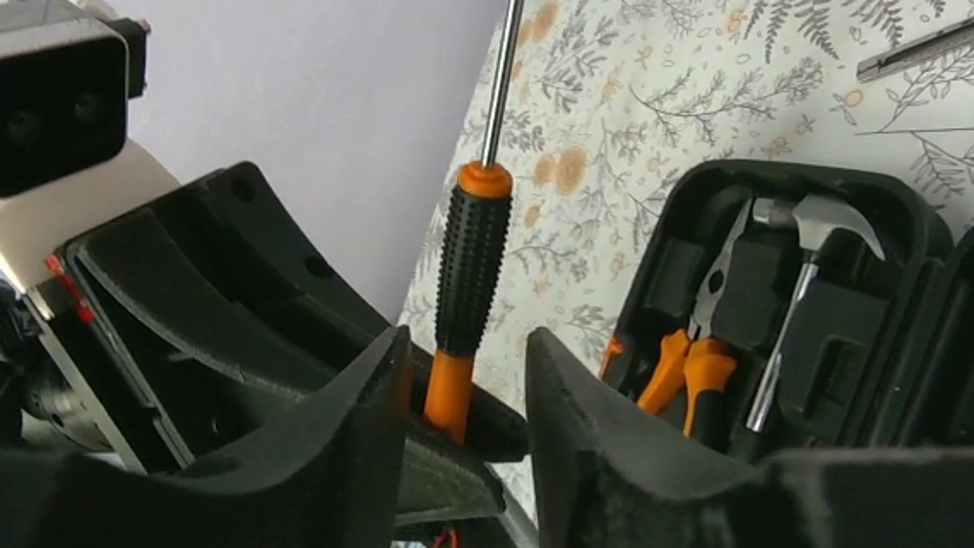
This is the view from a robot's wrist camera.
Quick question: the slim orange-and-black screwdriver located at x=476, y=226 or the black case located at x=896, y=346, which is farther from the gripper's fingertips?
The black case.
What direction should the gripper shift laterally to get farther from the pliers located at x=694, y=362?
Left.
Does the pliers located at x=694, y=362 have to move farther from or closer to the camera to get to the slim orange-and-black screwdriver located at x=476, y=226?
Closer.
Which way in the image, up or down, should the robot move the slim orange-and-black screwdriver located at x=476, y=226 to put it at the pliers located at x=694, y=362?
Down.
